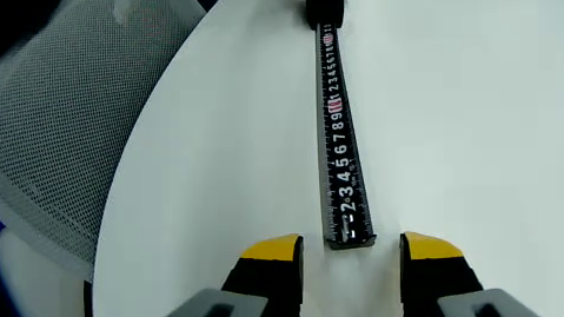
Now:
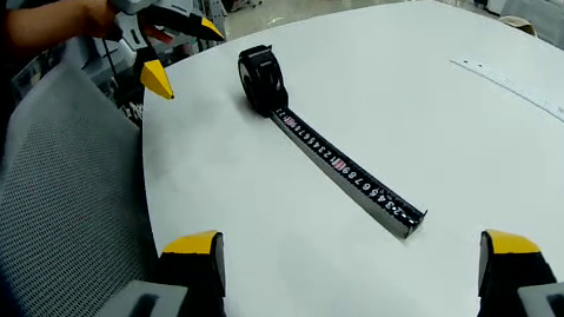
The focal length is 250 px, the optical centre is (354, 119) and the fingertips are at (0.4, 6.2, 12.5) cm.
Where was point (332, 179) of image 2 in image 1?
[316, 122]
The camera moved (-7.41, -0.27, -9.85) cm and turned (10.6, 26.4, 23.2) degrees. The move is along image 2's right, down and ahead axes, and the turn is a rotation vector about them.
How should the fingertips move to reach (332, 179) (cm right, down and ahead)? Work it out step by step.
Same point in image 1: (316, 122)
Lens distortion: small
Corrected for the turn = (316, 122) rotated by (-10.6, -26.4, -23.2) degrees = (195, 219)
Parallax in x = 195 - 332 = -137 px
Pixels from centre = 195 - 354 = -159 px
Depth = (focal length * move right - pixels from centre * move ahead) / parallax = (250 * (-7.41) - (-159) * (-9.85)) / (-137) = (-1852.5 - 1566.15) / (-137) = -3418.65 / (-137) = 25.0 cm
Right of the camera ≈ -2.2 cm
Down from the camera ≈ 6.2 cm
Offset = (right, down, depth) - fingertips = (-2.2, 6.2, 25.0) - (0.4, 6.2, 12.5) = (-2.6, 0.0, 12.5) cm
Is that point where the fingertips would close? no
